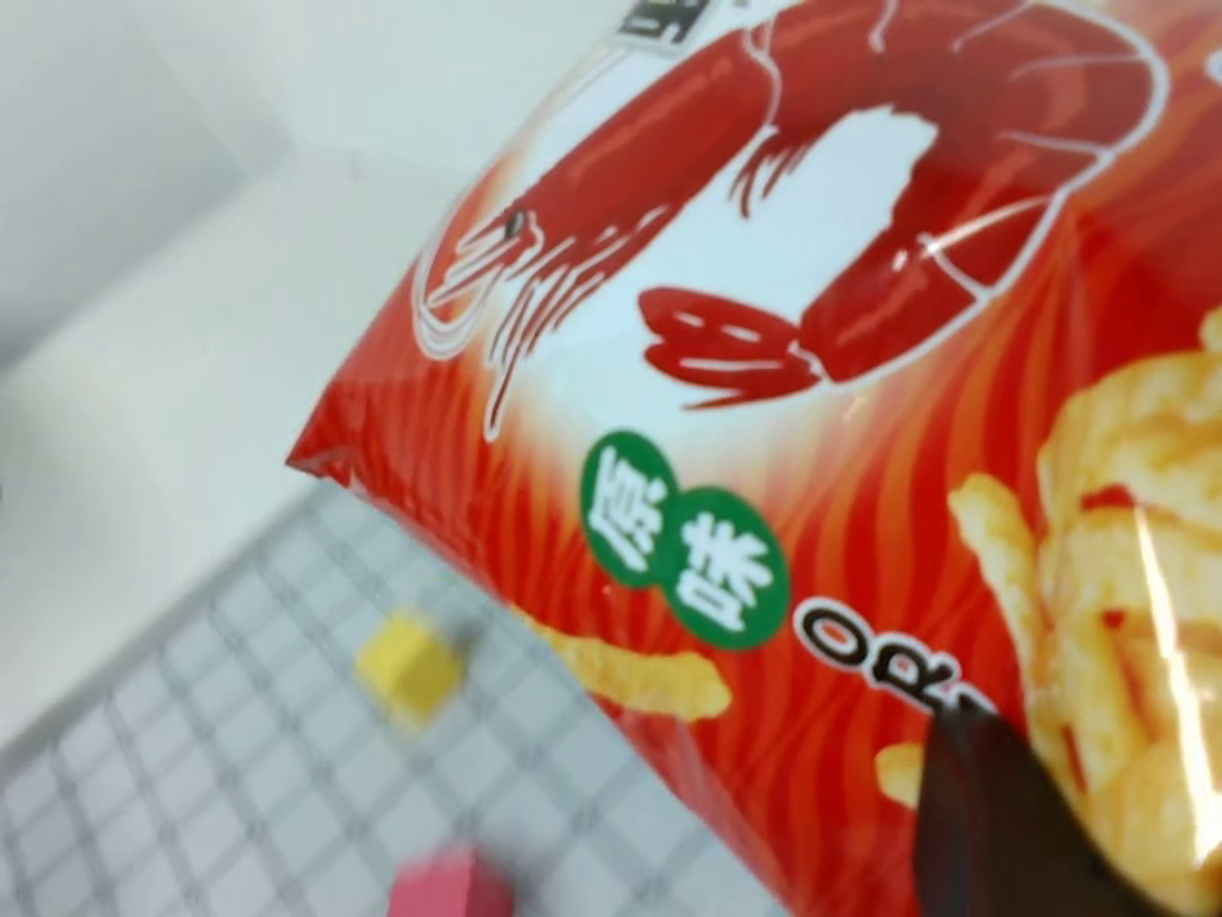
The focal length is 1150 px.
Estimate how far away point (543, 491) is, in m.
0.148
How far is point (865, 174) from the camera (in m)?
0.125
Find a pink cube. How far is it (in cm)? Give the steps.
Location: (455, 883)
Opposite edges: (396, 883), (506, 883)
Size in pixels = 506 − 396 = 110 px
True size ≈ 4.5 cm
Distance = focal length × true size ÷ size in pixels = 1150 × 4.5 ÷ 110 = 47.0 cm
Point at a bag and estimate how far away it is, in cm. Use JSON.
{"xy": [799, 373], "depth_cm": 12.3}
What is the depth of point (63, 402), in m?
1.057
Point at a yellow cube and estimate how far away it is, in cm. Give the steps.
Location: (409, 667)
Opposite edges: (375, 637), (445, 698)
Size in pixels = √((445 − 375)² + (698 − 637)²) = 93 px
True size ≈ 4.7 cm
Distance = focal length × true size ÷ size in pixels = 1150 × 4.7 ÷ 93 = 58.1 cm
